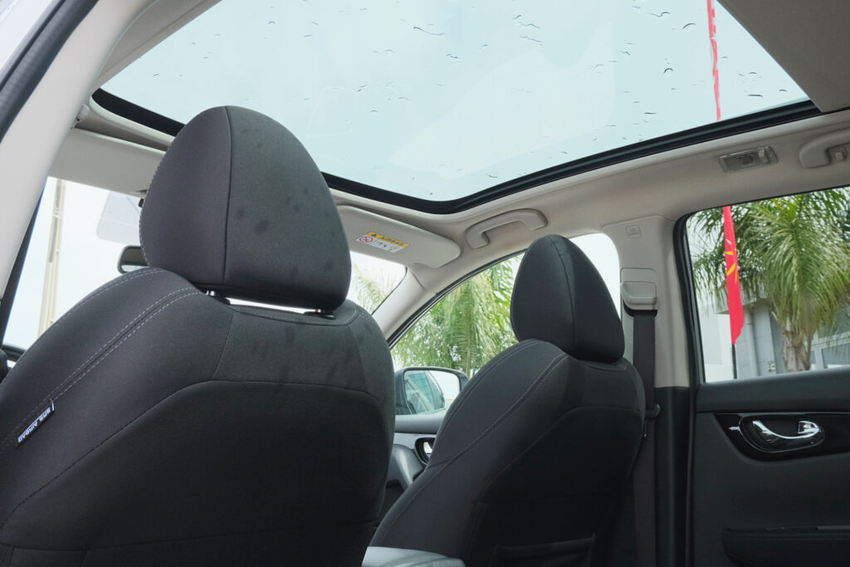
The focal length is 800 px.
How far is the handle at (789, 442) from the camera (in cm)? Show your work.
Edges: (747, 435), (824, 436)
Real size: about 14.3 cm
Size in the image = sqrt((824 - 747)^2 + (436 - 435)^2) = 77 px
Depth = focal length * real size / size in the image = 800 * 14.3 / 77 = 148.6 cm
